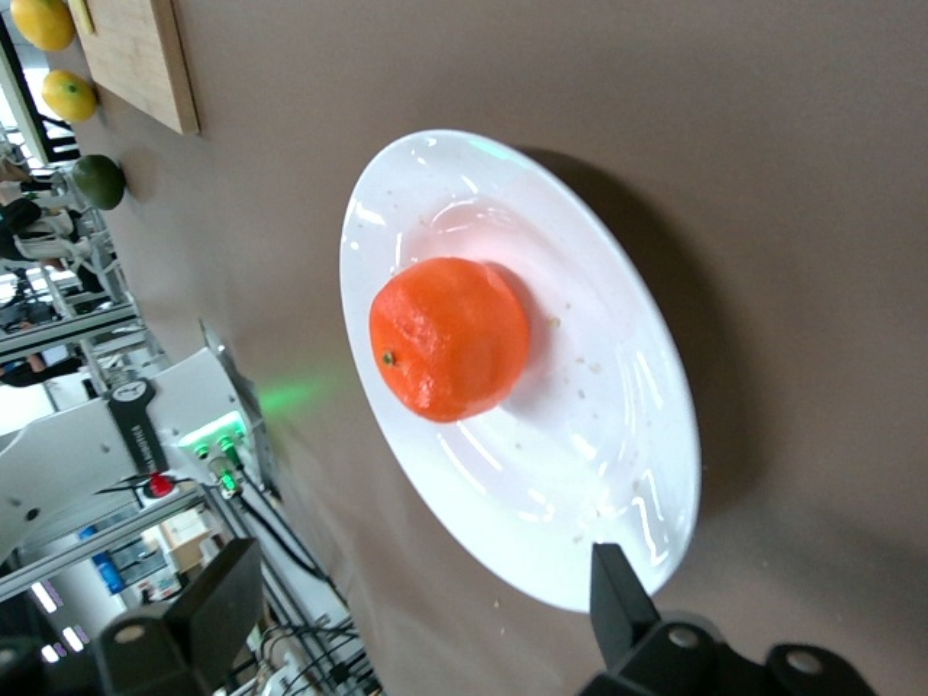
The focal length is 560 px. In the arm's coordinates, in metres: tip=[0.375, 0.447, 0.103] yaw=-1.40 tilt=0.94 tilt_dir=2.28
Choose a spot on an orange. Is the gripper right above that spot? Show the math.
Orange: at (450, 322)
Going straight down, the gripper lands at: (621, 420)
Offset right in the image ≈ -0.063 m
Offset up in the image ≈ 0.030 m
Image right, in the arm's axes = (cos(yaw), sin(yaw)) = (cos(-1.40), sin(-1.40)) = (0.170, -0.985)
Image up, in the arm's axes = (-sin(yaw), cos(yaw)) = (0.985, 0.170)
Move = offset right × image right + offset up × image up = -0.063 × (0.170, -0.985) + 0.030 × (0.985, 0.170) = (0.019, 0.067) m
Target = tip + move = (0.375, 0.447) + (0.019, 0.067) = (0.394, 0.514) m
Distance to move = √(0.019² + 0.067²) = 0.070 m
Lined up (within 0.02 m)? 0.070 ≥ 0.02, so no
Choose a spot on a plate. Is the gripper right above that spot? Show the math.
Plate: at (585, 460)
Going straight down, the gripper lands at: (621, 420)
Offset right in the image ≈ -0.017 m
Offset up in the image ≈ -0.036 m
Image right, in the arm's axes = (cos(yaw), sin(yaw)) = (cos(-1.40), sin(-1.40)) = (0.170, -0.985)
Image up, in the arm's axes = (-sin(yaw), cos(yaw)) = (0.985, 0.170)
Move = offset right × image right + offset up × image up = -0.017 × (0.170, -0.985) + (-0.036) × (0.985, 0.170) = (-0.038, 0.011) m
Target = tip + move = (0.375, 0.447) + (-0.038, 0.011) = (0.337, 0.458) m
Distance to move = √((-0.038)² + 0.011²) = 0.040 m
Lined up (within 0.02 m)? 0.040 ≥ 0.02, so no
